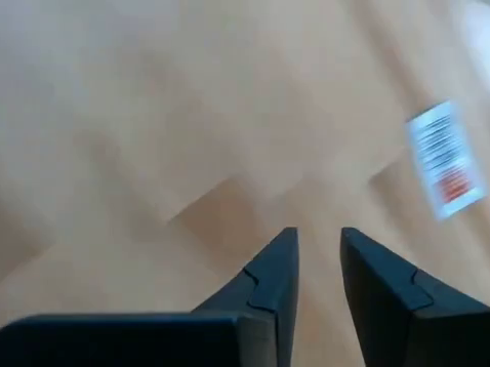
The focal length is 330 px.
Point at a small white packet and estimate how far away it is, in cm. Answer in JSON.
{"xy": [446, 165], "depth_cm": 19.6}
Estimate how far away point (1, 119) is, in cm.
12.8
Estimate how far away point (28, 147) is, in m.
0.132
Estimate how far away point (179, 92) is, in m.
0.148
